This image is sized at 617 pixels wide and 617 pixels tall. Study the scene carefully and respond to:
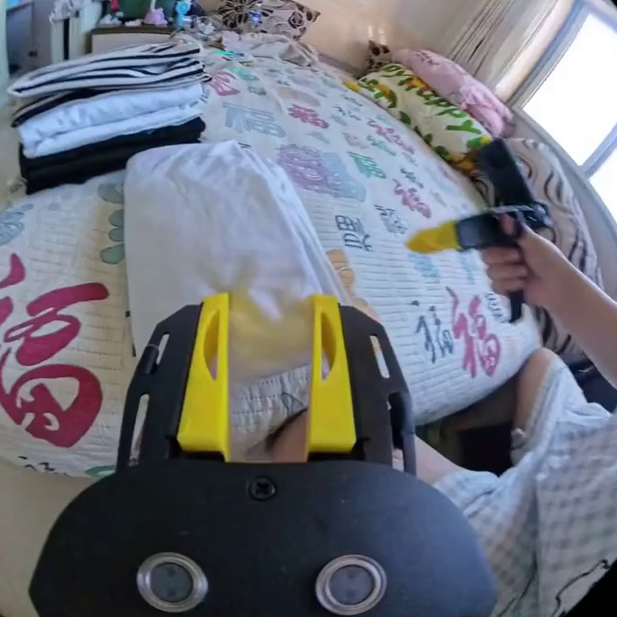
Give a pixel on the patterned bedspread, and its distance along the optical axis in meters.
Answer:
[374, 164], 0.671 meters

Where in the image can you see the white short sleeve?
(212,227)

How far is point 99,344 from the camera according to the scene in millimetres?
209

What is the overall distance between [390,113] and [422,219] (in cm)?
113.3

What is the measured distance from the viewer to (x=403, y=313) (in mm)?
443

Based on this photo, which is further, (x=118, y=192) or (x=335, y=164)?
(x=335, y=164)

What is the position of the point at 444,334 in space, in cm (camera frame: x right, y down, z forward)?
(27.6, 5.5, 47.8)

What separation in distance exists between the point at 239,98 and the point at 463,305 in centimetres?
83.7

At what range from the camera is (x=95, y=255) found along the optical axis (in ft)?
0.801

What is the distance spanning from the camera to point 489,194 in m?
1.213

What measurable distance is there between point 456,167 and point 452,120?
0.953 feet

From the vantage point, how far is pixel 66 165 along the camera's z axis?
22.1 centimetres

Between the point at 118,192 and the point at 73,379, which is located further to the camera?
the point at 118,192

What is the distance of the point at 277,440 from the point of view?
0.281 meters

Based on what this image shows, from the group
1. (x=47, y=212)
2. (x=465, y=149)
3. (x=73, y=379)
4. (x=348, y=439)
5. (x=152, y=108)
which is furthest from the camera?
(x=465, y=149)

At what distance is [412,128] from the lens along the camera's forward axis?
49.43 inches

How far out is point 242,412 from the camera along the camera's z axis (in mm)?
259

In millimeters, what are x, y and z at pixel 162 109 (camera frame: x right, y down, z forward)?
(-240, -343, 301)

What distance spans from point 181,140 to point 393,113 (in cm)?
148.4
